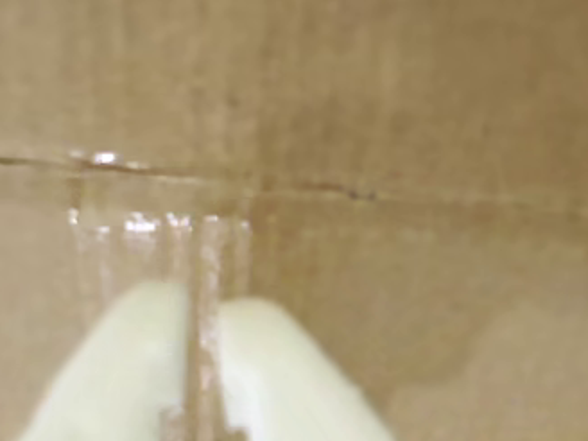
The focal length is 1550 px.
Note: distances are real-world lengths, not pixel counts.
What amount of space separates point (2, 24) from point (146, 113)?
1.8 cm

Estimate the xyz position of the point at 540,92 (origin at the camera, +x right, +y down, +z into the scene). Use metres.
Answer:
(0.027, -0.014, 0.166)

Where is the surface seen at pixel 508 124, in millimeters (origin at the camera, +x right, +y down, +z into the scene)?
(24, -11, 168)

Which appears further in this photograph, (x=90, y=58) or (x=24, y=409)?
(x=24, y=409)

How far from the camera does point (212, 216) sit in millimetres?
176

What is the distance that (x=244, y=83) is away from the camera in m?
0.166

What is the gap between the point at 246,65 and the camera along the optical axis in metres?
0.165

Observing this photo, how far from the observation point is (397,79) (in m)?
0.165

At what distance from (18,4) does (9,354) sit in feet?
0.160

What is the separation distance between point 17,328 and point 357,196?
0.147 feet

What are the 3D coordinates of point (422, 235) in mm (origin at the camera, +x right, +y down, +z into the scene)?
(15, 2, 177)

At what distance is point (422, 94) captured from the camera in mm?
166

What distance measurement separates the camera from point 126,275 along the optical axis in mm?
181

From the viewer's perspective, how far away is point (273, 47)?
163 mm

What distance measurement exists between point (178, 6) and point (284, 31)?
0.038 ft

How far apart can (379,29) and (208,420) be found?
2.54 inches

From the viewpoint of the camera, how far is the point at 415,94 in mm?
166

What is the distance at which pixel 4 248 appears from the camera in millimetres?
179

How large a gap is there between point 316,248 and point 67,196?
29 millimetres
